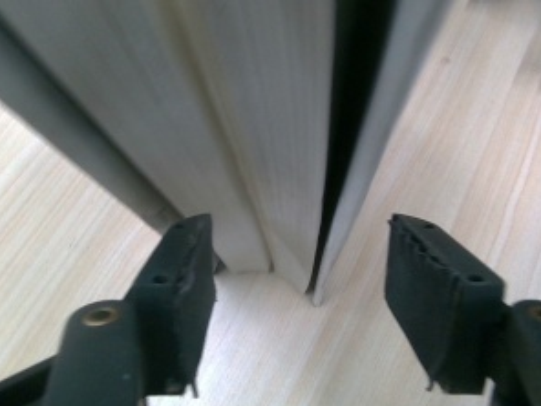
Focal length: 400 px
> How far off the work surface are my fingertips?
The fingertips are 110 mm off the work surface.
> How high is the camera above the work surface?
The camera is 220 mm above the work surface.
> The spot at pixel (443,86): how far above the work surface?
Relative to the work surface, the height of the spot at pixel (443,86) is 0 mm.
